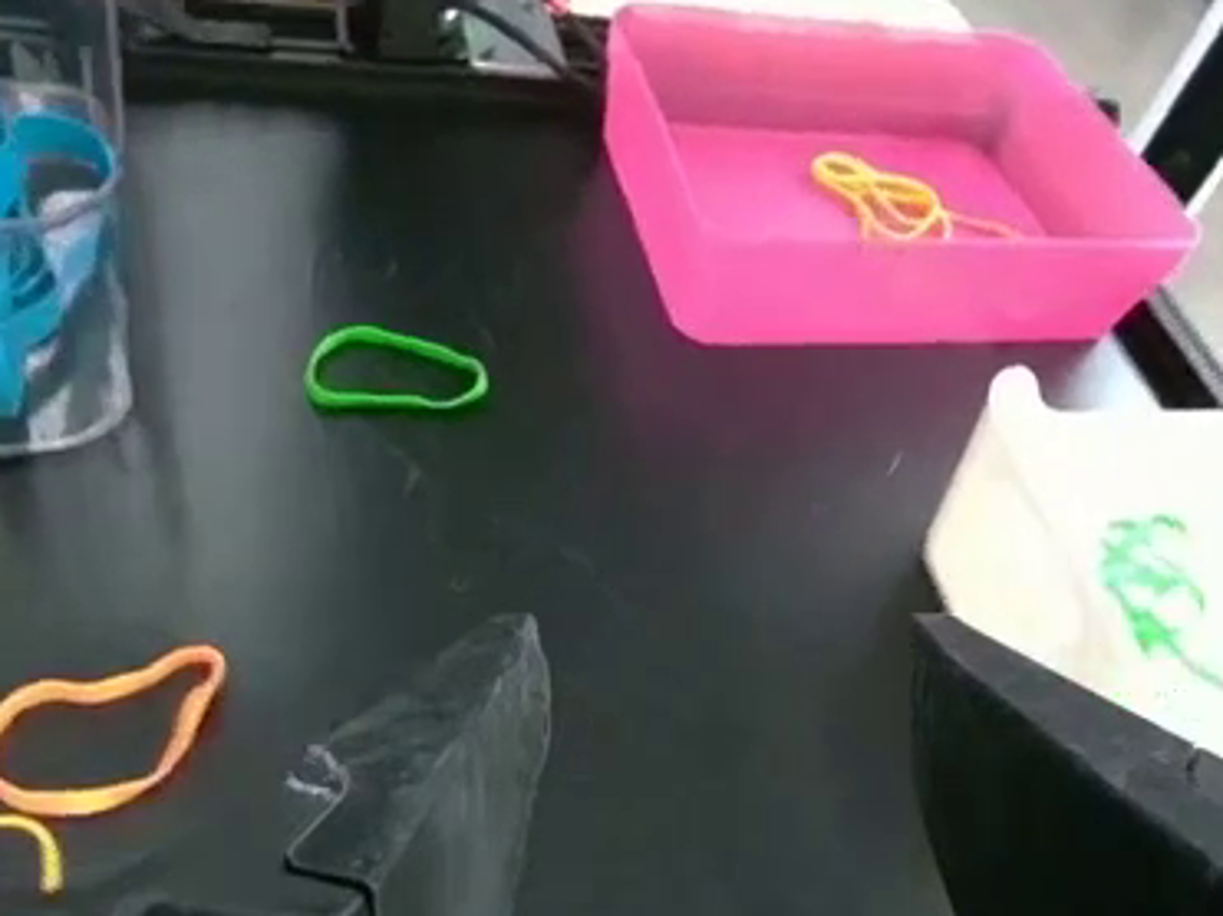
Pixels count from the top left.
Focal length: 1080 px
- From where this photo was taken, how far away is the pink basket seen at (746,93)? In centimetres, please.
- About 57.9 cm
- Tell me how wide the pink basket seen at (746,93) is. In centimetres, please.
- About 26.3 cm
